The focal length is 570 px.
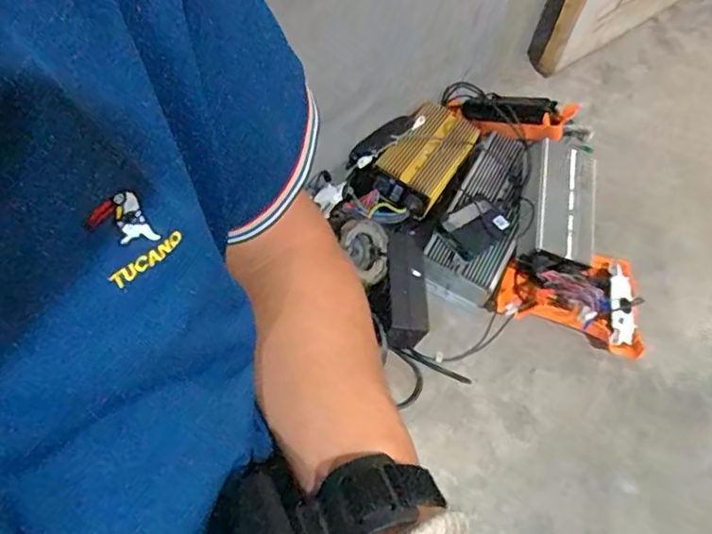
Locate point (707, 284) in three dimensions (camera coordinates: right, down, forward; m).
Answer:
(0.654, 0.032, 1.060)

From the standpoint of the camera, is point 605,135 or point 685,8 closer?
point 605,135

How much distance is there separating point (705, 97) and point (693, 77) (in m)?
0.064

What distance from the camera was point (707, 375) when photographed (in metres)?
0.989

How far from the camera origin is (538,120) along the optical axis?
105.9 cm

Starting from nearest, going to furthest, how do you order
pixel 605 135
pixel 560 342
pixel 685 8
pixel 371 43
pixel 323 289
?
pixel 323 289
pixel 371 43
pixel 560 342
pixel 605 135
pixel 685 8

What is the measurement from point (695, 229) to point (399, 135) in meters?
0.610

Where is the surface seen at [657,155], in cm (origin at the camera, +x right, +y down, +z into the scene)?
(62.8, -23.3, 118.5)

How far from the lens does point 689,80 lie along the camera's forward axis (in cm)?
126.2

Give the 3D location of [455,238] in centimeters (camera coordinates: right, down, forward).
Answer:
(16.8, -4.9, 96.2)

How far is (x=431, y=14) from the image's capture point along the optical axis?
90.1 cm

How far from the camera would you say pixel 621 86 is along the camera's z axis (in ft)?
4.062

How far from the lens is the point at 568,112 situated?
105.1cm

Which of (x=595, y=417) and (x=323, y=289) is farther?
(x=595, y=417)

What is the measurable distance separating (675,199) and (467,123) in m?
0.449

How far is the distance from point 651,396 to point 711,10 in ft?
3.134

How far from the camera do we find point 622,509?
87.6cm

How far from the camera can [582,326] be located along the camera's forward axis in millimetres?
944

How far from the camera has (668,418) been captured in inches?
37.49

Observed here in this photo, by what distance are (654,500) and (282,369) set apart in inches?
32.39

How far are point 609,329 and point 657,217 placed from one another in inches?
12.88

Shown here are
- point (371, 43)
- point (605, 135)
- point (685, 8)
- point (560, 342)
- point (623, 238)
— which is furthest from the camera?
point (685, 8)
